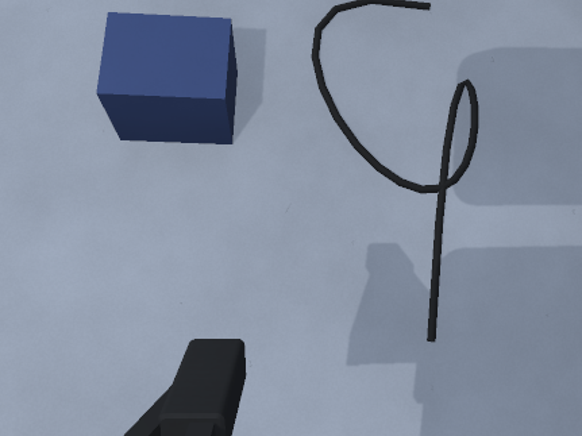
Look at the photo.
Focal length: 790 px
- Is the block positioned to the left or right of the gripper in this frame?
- Left
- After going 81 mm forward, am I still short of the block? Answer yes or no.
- Yes
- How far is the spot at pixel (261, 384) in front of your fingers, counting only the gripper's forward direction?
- 121 mm
